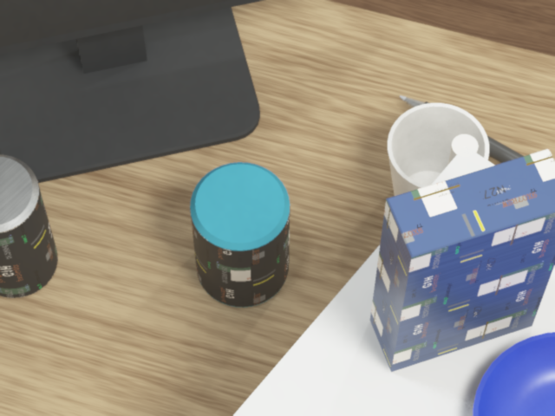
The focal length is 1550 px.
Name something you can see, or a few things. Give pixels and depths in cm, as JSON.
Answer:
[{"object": "can", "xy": [241, 233], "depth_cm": 113.4}]

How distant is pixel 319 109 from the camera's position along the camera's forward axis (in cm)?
131.2

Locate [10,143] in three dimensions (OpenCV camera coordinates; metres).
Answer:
(-0.221, -0.053, 1.285)

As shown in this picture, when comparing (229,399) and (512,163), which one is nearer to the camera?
(512,163)

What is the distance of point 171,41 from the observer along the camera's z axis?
4.371ft

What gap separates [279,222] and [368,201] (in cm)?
15.2

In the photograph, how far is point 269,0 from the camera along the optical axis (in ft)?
4.476

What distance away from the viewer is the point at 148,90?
1309mm

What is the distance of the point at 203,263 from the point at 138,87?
20.1 centimetres

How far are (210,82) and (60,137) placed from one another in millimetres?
134

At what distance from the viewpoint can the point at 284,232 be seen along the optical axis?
1150mm

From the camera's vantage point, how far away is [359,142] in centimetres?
129.7

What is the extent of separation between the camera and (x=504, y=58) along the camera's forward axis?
4.385ft

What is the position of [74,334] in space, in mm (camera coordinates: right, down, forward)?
(-159, 100, 1216)

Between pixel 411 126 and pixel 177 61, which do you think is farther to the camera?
pixel 177 61

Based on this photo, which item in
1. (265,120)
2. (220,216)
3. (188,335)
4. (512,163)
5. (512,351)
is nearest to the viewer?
(512,163)

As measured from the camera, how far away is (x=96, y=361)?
1206mm

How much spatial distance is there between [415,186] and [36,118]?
33.2 centimetres
